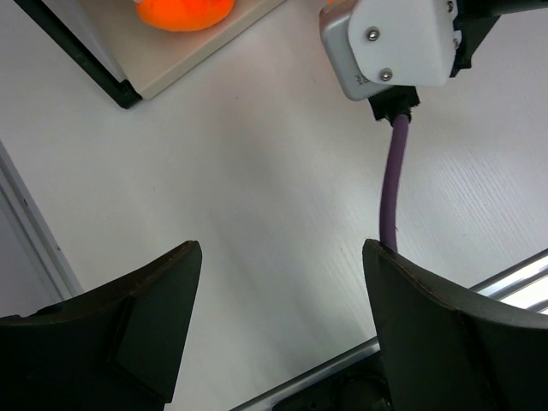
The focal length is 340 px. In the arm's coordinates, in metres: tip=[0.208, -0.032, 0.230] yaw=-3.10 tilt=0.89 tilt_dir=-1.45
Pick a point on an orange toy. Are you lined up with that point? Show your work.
Orange toy: pixel (168, 14)
Spot straight below the gripper: (302, 226)
Gap right in the image ≈ -0.110 m
Gap up in the image ≈ 0.187 m
Image right, in the arm's axes = (cos(yaw), sin(yaw)) = (cos(-3.10), sin(-3.10)) = (-0.999, -0.042)
Image up, in the arm's axes = (-sin(yaw), cos(yaw)) = (0.042, -0.999)
Move = gap right × image right + gap up × image up = -0.110 × (-0.999, -0.042) + 0.187 × (0.042, -0.999) = (0.118, -0.182) m
Goal = tip + move = (0.208, -0.032) + (0.118, -0.182) = (0.326, -0.214) m
Distance to move = √(0.118² + (-0.182)²) = 0.217 m
Lined up (within 0.02 m)? 0.217 ≥ 0.02, so no
